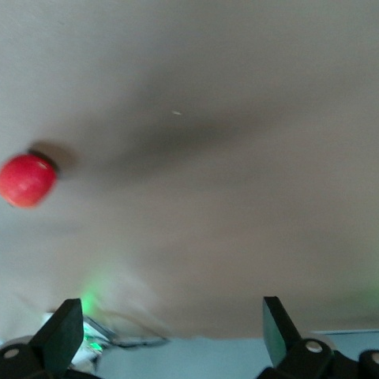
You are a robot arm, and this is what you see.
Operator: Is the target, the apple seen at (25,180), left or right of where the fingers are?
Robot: left
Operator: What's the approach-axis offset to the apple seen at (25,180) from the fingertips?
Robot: around 25.6 cm
